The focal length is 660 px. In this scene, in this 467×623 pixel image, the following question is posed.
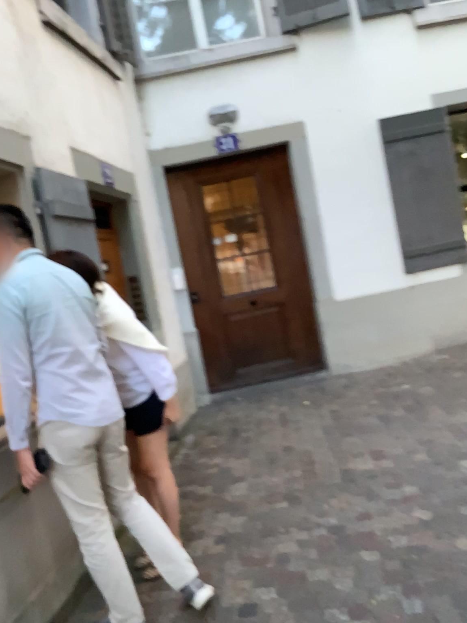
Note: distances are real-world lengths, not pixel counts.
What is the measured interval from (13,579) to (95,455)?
553mm

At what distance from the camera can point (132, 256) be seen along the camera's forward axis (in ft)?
15.7

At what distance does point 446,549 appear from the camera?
8.88 ft

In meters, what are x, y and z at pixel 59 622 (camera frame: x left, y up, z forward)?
(0.72, -1.28, 2.69)

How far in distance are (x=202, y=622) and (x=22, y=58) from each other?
2805 mm

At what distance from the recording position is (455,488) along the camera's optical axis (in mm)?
3230

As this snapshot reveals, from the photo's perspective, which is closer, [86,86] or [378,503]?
[378,503]

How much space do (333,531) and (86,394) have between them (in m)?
1.41

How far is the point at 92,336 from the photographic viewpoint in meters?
2.44

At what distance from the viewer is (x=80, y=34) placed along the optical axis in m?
4.18

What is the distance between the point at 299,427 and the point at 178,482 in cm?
105

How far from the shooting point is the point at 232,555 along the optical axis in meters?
3.04

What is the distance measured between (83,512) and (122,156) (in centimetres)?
295

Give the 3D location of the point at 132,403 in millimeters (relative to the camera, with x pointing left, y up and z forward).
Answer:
(463, -418, 2983)

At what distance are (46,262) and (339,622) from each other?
1.71 metres

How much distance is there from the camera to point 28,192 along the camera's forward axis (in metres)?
3.23

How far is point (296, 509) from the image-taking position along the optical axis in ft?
11.1

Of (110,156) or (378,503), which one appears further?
(110,156)

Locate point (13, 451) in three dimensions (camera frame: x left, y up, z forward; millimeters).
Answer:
(815, -520, 2406)

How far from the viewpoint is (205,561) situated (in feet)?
9.91
